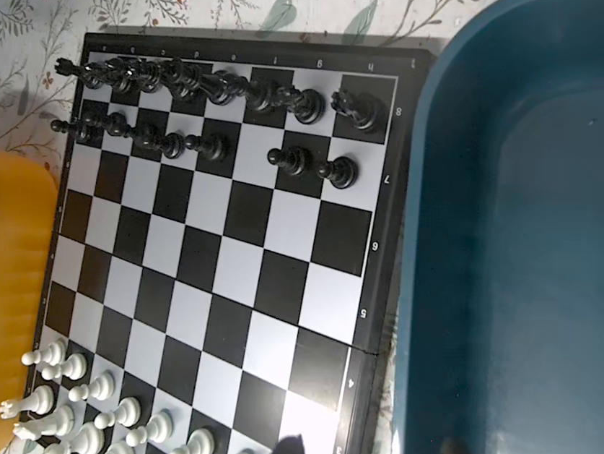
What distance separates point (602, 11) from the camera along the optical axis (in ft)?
0.49

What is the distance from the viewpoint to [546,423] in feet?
0.67

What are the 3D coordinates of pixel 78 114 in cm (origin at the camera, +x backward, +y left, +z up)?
(-38.4, 16.2, 8.0)

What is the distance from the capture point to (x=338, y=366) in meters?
0.25

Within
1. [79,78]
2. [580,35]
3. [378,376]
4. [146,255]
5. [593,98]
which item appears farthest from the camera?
[79,78]

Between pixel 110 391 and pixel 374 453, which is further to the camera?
pixel 110 391

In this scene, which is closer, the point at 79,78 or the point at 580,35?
the point at 580,35

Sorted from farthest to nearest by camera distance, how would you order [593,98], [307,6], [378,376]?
[307,6] → [378,376] → [593,98]

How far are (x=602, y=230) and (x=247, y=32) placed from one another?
0.23m

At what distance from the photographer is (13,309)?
398mm

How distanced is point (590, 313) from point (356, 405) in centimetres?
11.7

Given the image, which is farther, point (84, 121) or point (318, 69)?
point (84, 121)

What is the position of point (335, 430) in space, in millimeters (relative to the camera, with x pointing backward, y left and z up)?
(-250, -19, -94)

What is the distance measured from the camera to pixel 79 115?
15.06 inches

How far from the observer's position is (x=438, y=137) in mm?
179

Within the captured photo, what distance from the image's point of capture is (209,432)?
298 mm

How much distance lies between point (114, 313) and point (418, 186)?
0.825 feet

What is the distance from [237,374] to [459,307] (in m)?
0.14

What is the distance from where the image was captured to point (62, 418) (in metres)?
0.37

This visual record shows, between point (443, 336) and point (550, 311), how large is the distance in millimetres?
52

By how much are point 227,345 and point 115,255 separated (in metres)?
0.11

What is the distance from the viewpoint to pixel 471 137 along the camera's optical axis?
0.20 m

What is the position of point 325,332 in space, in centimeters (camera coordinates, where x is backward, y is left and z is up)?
(-25.5, -1.4, -5.0)
